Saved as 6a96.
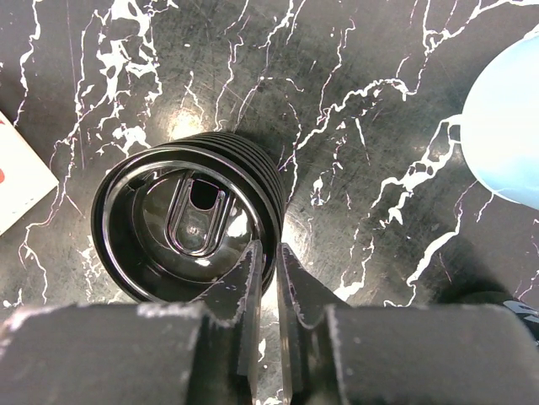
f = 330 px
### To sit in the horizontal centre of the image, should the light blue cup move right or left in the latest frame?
left

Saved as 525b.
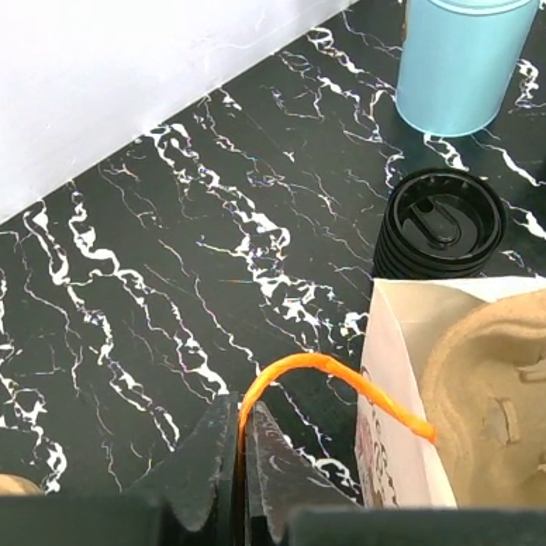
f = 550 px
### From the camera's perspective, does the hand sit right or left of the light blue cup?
left

